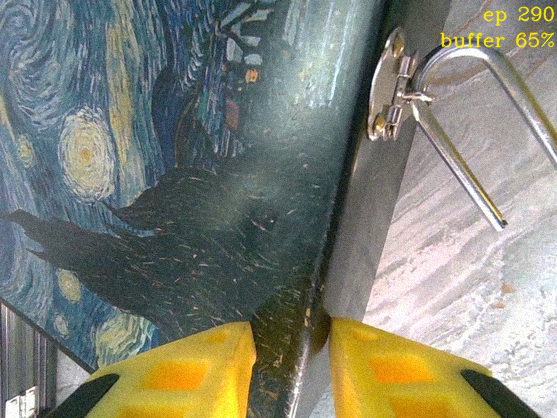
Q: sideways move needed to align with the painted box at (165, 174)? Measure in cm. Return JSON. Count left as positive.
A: {"left_cm": 3.5}
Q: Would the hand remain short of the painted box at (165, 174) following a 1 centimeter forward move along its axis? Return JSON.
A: {"answer": true}
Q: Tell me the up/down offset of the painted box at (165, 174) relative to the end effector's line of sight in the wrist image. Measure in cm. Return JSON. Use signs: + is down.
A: {"down_cm": -3.9}
